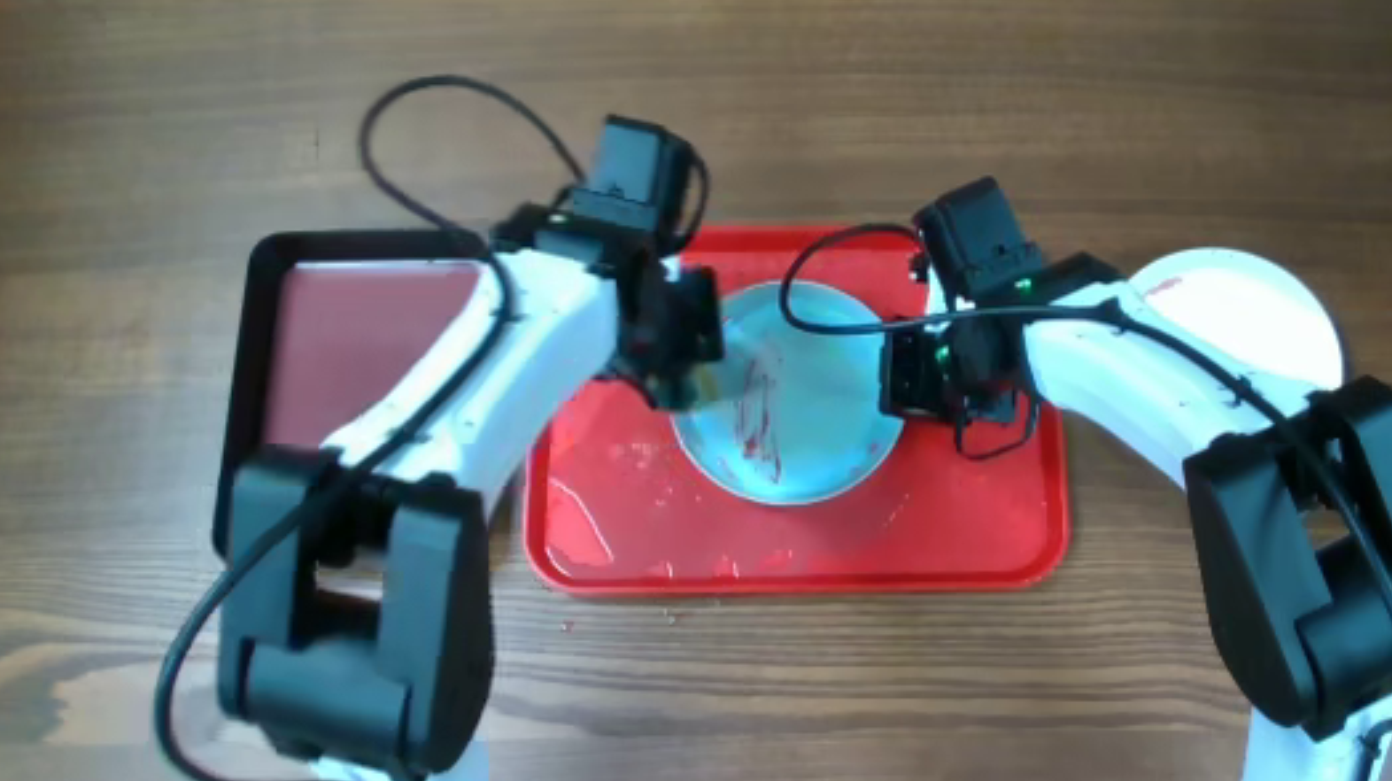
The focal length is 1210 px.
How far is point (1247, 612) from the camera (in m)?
0.502
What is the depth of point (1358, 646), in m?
0.496
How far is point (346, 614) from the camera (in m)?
0.492
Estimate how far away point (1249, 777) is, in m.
0.640
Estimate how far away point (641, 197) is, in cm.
68.5
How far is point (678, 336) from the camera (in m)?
0.796
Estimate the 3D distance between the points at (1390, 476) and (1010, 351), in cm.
24.3
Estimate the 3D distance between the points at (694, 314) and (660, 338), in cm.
4.9
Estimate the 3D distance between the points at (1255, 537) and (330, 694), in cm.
37.0
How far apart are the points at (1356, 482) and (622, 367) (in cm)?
46.3
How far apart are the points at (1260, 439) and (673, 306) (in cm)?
38.9
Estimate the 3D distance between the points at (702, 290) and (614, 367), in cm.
7.8
